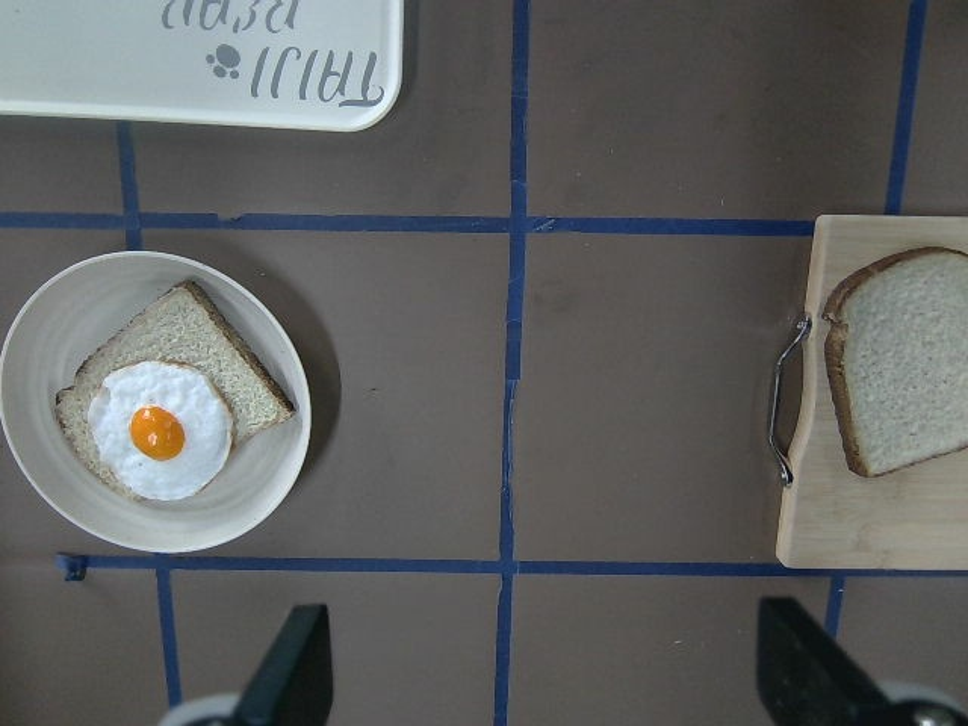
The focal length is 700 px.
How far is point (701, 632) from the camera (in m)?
0.509
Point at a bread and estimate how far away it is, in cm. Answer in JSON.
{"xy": [896, 351], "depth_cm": 43.7}
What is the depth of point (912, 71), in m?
0.424
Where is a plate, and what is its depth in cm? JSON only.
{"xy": [85, 303], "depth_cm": 44.4}
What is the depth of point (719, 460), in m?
0.479
